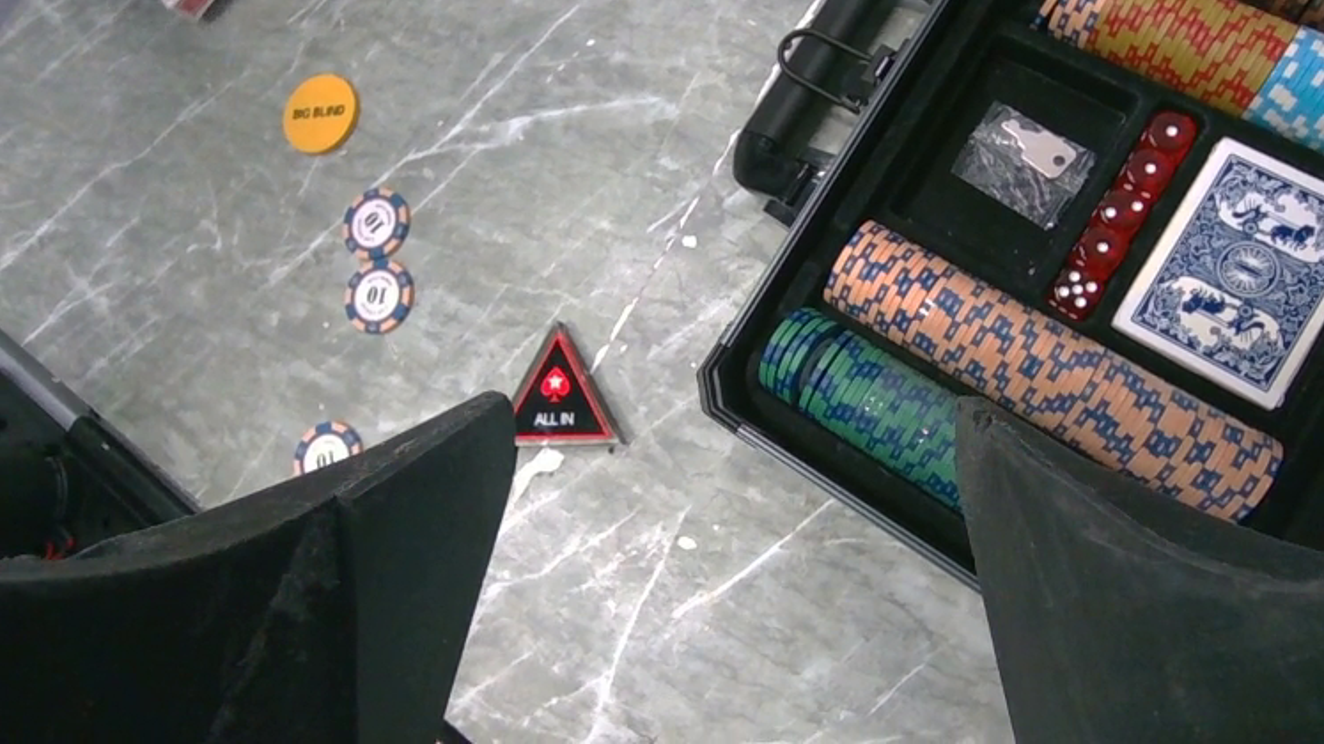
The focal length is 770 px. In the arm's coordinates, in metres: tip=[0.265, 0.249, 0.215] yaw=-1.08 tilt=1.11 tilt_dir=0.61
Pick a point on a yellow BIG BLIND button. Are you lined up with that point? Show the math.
Yellow BIG BLIND button: at (321, 114)
Spot straight below the gripper: (845, 452)
Gap right in the image ~ -0.300 m
Gap up in the image ~ 0.196 m
Image right, in the arm's axes = (cos(yaw), sin(yaw)) = (cos(-1.08), sin(-1.08)) = (0.471, -0.882)
Image up, in the arm's axes = (-sin(yaw), cos(yaw)) = (0.882, 0.471)
Move = gap right * image right + gap up * image up = -0.300 * (0.471, -0.882) + 0.196 * (0.882, 0.471) = (0.032, 0.357) m
Goal = tip + move = (0.265, 0.249) + (0.032, 0.357) = (0.297, 0.606) m
Distance to move = sqrt(0.032**2 + 0.357**2) = 0.358 m
Lined up (within 0.02 m)? 0.358 >= 0.02, so no
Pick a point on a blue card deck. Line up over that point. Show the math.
Blue card deck: at (1269, 234)
Spot straight below the gripper: (845, 452)
Gap right in the image ~ 0.167 m
Gap up in the image ~ 0.081 m
Image right, in the arm's axes = (cos(yaw), sin(yaw)) = (cos(-1.08), sin(-1.08)) = (0.471, -0.882)
Image up, in the arm's axes = (-sin(yaw), cos(yaw)) = (0.882, 0.471)
Move = gap right * image right + gap up * image up = 0.167 * (0.471, -0.882) + 0.081 * (0.882, 0.471) = (0.150, -0.109) m
Goal = tip + move = (0.265, 0.249) + (0.150, -0.109) = (0.415, 0.140) m
Distance to move = sqrt(0.150**2 + (-0.109)**2) = 0.185 m
Lined up already (within 0.02 m)? 0.185 >= 0.02, so no
